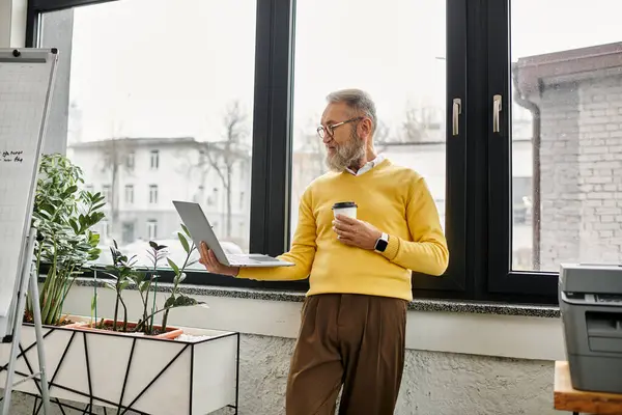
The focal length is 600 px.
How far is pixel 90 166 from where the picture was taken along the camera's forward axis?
2990mm

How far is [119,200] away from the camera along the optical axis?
2908 millimetres

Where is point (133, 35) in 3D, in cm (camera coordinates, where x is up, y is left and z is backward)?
(84, 87, -294)

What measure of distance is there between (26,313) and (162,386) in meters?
0.83

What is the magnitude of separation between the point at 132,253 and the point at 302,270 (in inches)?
43.9

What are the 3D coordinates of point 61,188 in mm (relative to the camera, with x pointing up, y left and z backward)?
(85, 1099, -2643)

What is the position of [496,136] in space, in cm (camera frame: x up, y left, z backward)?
(25, -66, -215)

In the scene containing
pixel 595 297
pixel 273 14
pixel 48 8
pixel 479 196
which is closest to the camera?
pixel 595 297

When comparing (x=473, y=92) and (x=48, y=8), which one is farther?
(x=48, y=8)

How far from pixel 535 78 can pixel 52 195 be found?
2.02m

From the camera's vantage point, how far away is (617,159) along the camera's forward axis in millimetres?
2023

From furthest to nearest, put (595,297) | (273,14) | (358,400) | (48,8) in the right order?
(48,8)
(273,14)
(358,400)
(595,297)

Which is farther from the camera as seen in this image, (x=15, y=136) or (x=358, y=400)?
(x=15, y=136)

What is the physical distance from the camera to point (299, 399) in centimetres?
185

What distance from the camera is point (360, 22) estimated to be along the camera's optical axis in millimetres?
2447

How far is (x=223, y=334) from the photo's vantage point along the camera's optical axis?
2.29 metres

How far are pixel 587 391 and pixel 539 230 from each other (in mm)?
937

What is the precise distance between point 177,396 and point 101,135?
4.83 ft

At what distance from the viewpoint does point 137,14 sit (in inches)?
115

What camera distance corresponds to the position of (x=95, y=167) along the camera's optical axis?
117 inches

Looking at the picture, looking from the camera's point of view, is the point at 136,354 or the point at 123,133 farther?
the point at 123,133

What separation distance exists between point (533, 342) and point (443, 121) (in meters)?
0.86

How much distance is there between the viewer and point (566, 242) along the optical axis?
207 centimetres
